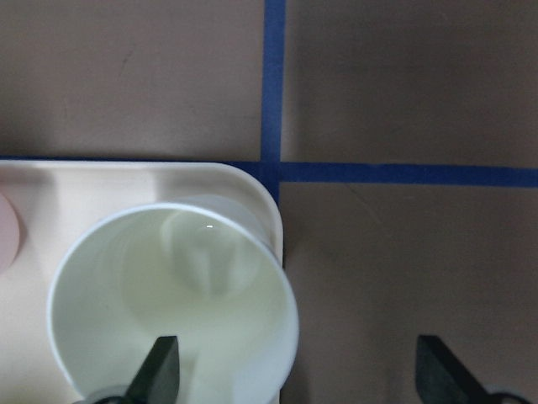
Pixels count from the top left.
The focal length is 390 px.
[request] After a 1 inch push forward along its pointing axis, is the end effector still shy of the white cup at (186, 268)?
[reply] yep
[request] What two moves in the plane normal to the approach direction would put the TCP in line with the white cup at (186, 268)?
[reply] 2.3 inches left and 0.7 inches up, then it's aligned.
